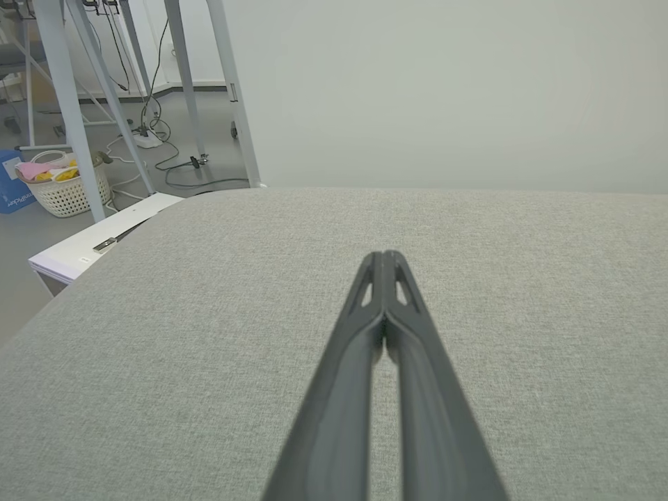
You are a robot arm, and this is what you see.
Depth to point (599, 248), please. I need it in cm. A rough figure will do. 30 centimeters
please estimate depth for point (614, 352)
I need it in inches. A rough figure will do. 9 inches
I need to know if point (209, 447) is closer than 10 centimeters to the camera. no
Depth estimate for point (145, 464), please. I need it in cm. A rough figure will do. 21 centimeters
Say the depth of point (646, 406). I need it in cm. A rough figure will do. 19 centimeters
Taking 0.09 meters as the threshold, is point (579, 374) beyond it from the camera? yes
